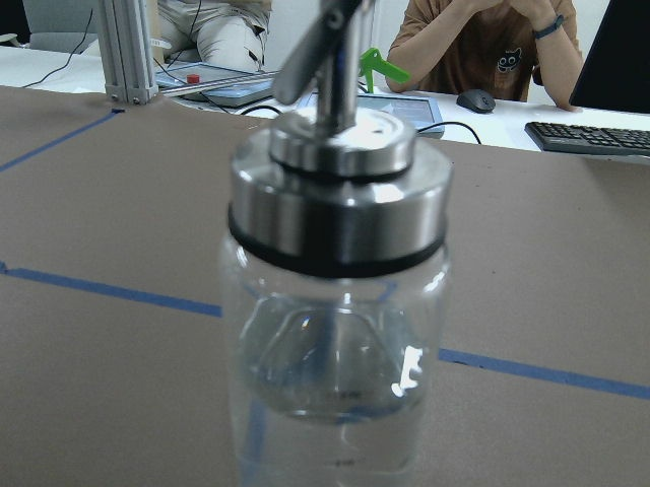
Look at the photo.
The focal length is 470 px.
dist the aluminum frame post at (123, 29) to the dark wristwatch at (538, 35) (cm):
94.3
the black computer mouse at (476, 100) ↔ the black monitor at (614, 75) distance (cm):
49.4
